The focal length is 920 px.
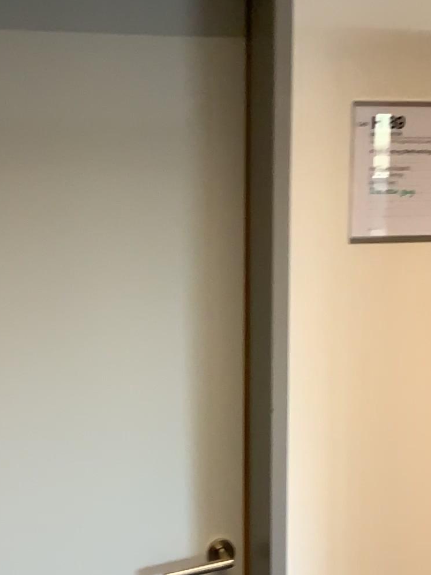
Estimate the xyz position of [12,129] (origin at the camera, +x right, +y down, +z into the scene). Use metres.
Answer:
(-0.32, -0.25, 1.49)

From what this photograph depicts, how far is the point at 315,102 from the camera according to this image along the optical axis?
4.83 ft

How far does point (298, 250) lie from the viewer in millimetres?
1497

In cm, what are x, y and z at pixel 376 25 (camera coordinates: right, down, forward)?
(25, -41, 148)

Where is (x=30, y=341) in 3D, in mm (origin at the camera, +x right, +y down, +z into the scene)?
(-307, 89, 1525)

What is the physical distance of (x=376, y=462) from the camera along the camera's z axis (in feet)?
5.12

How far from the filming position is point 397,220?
59.9 inches

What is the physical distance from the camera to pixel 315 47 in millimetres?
1461

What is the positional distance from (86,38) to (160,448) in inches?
27.4

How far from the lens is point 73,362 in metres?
1.55

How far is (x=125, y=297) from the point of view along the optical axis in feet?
5.12

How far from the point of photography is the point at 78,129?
1.51 meters

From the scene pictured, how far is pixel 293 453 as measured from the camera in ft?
5.01
